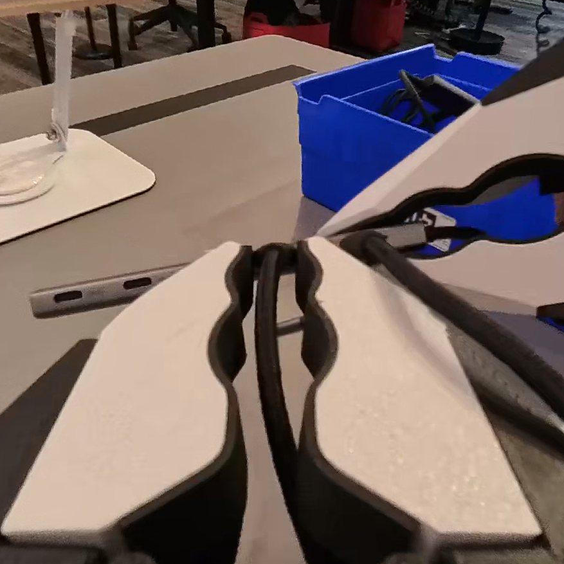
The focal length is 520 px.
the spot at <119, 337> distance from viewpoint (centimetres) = 9
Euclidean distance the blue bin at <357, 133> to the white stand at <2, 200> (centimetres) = 30
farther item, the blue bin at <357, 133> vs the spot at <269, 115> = spot at <269, 115>
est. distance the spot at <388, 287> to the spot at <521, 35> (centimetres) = 483
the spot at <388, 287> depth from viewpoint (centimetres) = 11
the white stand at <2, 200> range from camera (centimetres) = 44
